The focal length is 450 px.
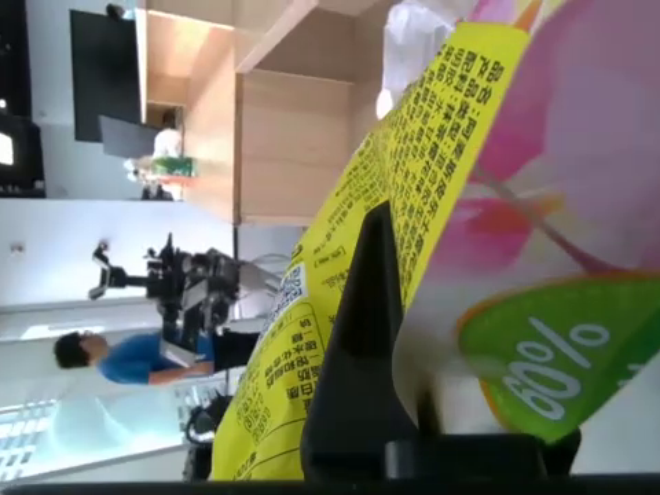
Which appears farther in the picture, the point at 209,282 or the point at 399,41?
the point at 209,282

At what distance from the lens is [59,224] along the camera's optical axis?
14.534 feet

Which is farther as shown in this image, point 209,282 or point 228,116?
point 209,282

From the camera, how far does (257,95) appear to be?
93.8 centimetres

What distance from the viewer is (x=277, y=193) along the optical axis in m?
0.990

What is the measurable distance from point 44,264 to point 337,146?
4.384 m

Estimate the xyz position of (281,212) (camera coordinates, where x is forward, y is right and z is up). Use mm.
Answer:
(1001, -104, 77)

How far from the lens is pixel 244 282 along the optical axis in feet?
6.834

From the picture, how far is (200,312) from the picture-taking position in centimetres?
177.0

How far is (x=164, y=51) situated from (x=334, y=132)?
2.462ft

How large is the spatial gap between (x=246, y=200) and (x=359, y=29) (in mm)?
440

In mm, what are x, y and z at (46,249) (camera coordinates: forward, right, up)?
(4442, -2642, -18)

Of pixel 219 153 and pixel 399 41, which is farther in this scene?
pixel 219 153

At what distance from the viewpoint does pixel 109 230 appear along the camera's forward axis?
4.577m

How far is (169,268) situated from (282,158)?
0.996m

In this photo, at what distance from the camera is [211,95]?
4.015 feet

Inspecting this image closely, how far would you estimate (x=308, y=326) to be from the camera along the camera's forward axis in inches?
4.66

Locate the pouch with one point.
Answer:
(547, 206)
